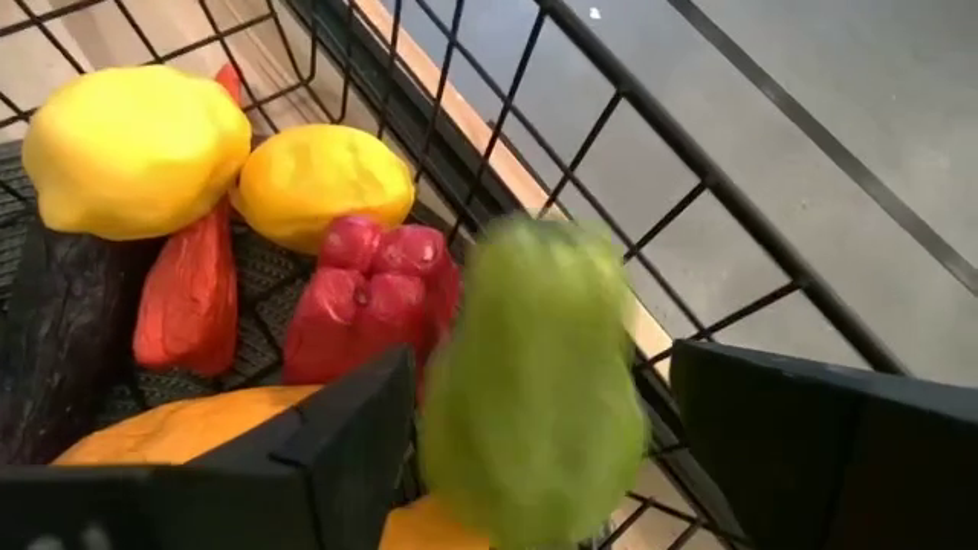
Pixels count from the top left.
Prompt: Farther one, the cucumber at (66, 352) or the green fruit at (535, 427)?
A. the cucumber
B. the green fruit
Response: A.

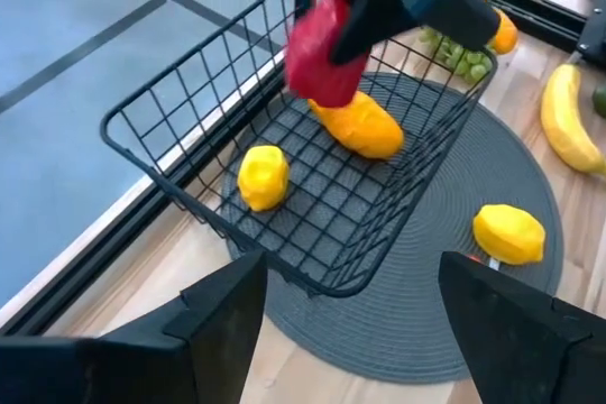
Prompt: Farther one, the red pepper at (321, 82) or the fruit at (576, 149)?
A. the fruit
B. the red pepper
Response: A.

